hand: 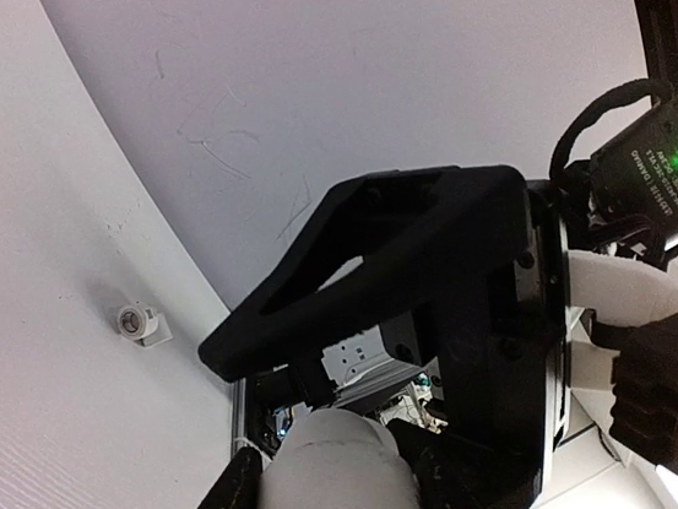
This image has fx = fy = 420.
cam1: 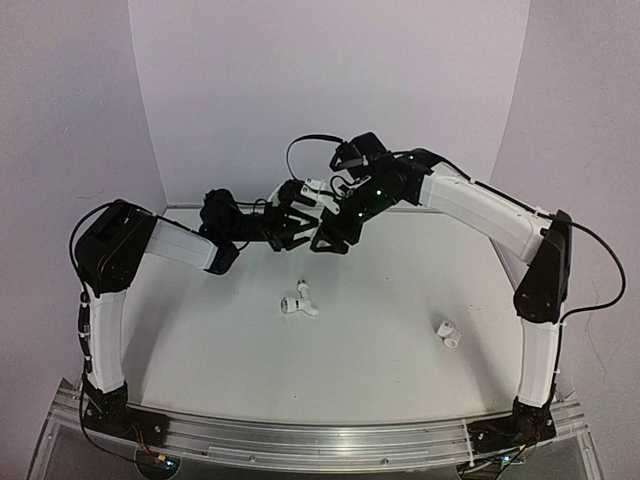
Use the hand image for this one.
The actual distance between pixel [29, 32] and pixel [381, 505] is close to 62.4 centimeters.
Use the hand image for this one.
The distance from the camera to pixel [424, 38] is 58.4 centimeters.
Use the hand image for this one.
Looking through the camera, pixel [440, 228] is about 8.8 centimeters away.
